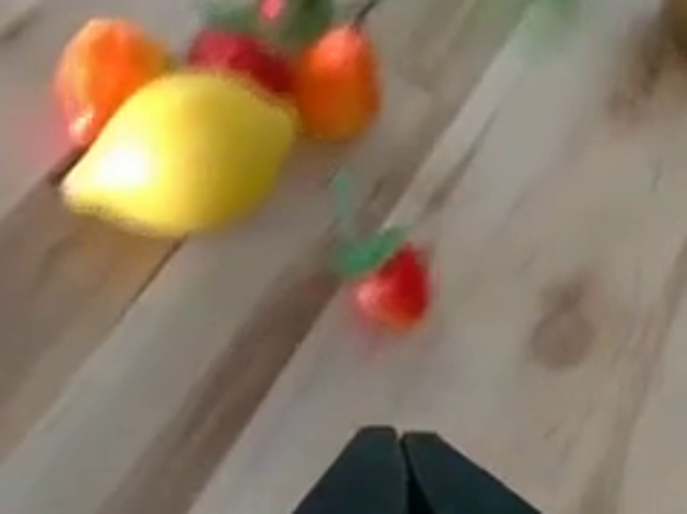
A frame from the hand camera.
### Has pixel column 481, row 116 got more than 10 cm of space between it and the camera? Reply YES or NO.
YES

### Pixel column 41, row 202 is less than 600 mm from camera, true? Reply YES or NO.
YES

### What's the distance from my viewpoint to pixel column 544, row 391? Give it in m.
~0.273 m

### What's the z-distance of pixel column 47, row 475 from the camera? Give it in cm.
~21.9 cm

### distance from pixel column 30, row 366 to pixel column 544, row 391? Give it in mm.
~145 mm

